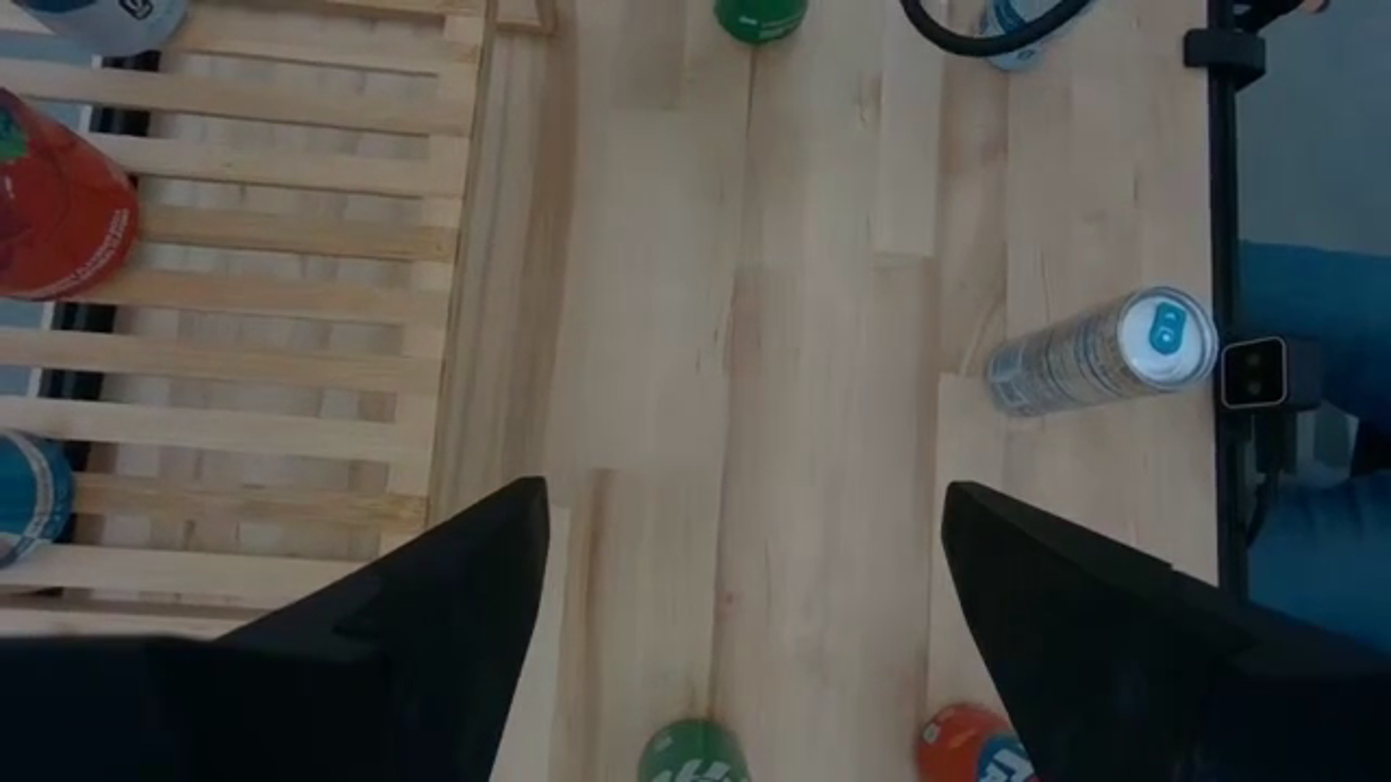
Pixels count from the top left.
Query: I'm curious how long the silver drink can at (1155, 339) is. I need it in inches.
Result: 5.2 inches
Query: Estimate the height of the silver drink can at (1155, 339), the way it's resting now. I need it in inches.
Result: 5.3 inches
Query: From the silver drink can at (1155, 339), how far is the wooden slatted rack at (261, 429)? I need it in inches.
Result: 15.6 inches
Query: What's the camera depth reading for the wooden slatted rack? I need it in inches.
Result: 10.5 inches
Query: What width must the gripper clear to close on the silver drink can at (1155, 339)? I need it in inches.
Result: 1.8 inches
